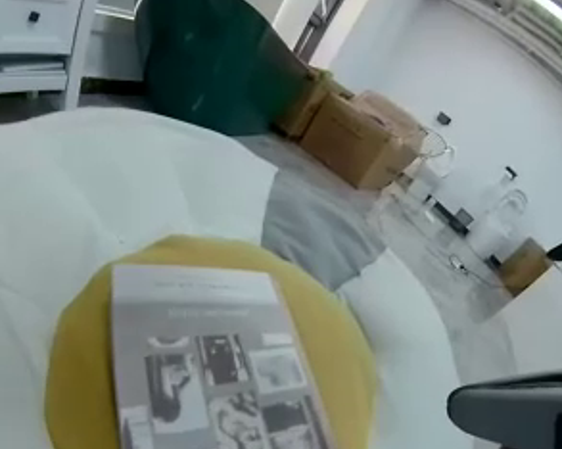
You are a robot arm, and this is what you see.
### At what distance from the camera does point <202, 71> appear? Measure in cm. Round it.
125 centimeters

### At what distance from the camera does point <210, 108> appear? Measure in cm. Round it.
139 centimeters

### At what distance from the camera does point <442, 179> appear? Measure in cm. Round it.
352 centimeters

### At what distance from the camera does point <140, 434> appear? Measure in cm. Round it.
13 centimeters

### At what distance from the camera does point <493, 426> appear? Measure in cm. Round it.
11 centimeters

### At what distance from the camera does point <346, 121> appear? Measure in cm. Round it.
207 centimeters

